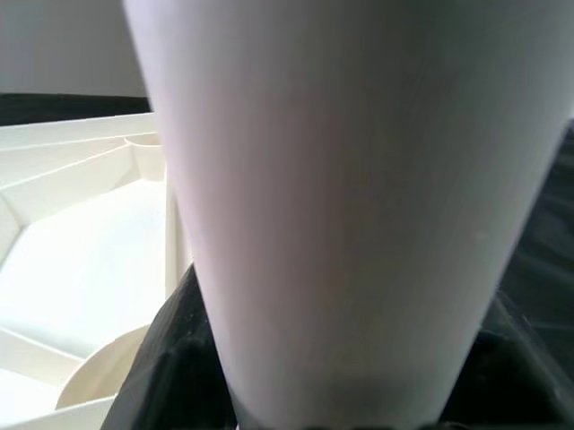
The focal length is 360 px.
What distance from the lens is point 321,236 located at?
4.8 centimetres

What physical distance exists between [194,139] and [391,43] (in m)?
0.027

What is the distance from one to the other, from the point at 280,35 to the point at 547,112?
0.034 meters

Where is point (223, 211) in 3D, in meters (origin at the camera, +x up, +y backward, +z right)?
(0.000, -0.052, -0.009)

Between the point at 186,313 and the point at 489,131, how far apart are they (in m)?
0.054

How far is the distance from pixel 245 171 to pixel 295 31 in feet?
0.058

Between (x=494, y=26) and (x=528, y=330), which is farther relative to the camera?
(x=528, y=330)

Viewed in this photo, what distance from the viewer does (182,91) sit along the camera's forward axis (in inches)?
1.85

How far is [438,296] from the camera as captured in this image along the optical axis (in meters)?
0.054

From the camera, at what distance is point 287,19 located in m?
0.038

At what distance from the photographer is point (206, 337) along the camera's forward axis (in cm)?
6.0

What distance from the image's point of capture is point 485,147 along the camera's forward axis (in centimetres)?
4.4

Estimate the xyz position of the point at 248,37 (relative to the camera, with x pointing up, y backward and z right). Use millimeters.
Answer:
(19, -40, -4)

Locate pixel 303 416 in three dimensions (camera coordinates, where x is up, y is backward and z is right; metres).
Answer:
(-0.033, -0.058, 0.002)

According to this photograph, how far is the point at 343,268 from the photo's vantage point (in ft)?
0.165

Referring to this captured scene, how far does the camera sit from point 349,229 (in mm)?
47

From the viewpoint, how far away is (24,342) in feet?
0.528
